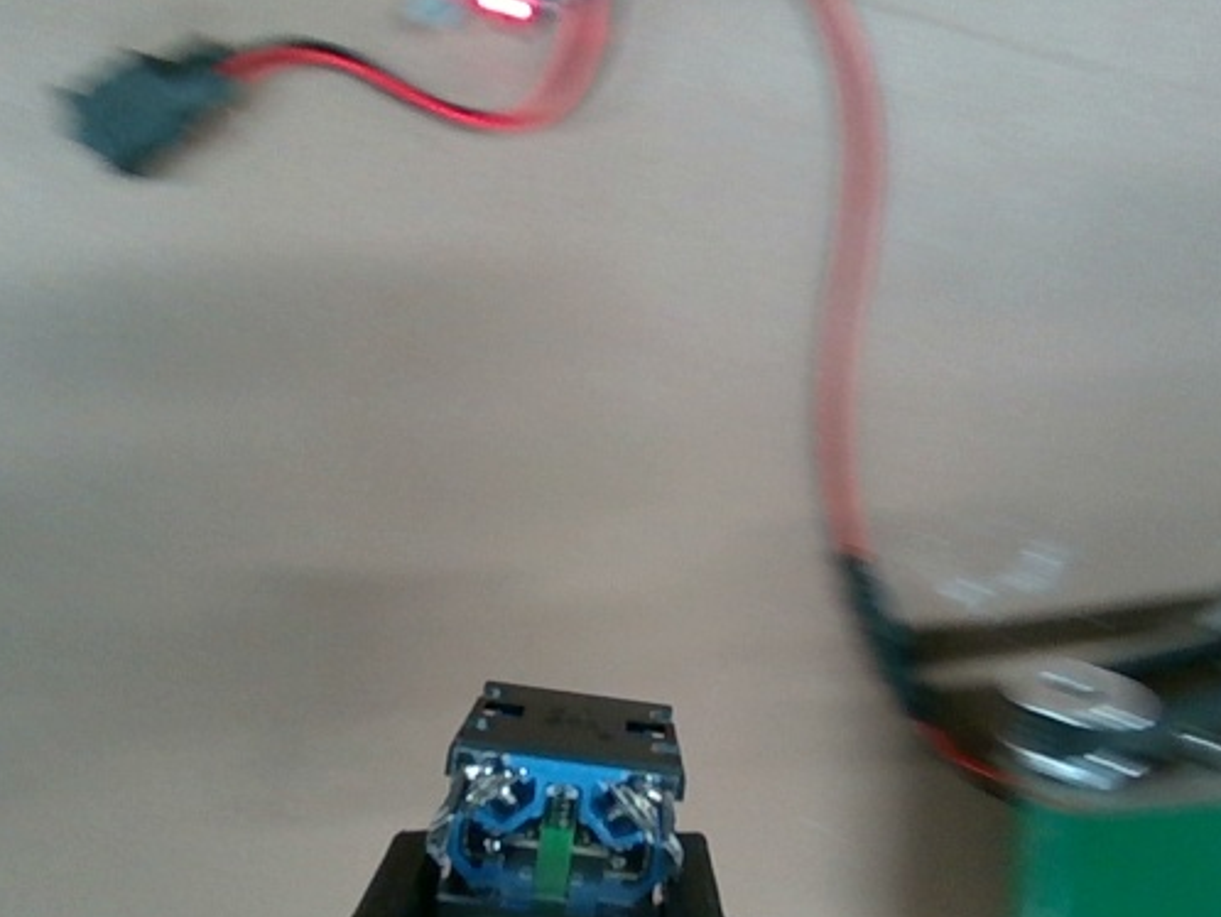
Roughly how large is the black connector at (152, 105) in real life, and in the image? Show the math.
Real size: about 3.5 cm
Opposite edges: (87, 143), (219, 67)
Size in the image = sqrt((219 - 87)^2 + (143 - 67)^2) = 152 px
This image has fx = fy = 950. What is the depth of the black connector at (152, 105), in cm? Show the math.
Depth = focal length * real size / size in the image = 950 * 3.5 / 152 = 21.9 cm
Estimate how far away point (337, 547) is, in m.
0.265
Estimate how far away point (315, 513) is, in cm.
26.1
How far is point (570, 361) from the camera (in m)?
0.252
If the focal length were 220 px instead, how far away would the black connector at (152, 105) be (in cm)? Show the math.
Depth = focal length * real size / size in the image = 220 * 3.5 / 152 = 5.1 cm
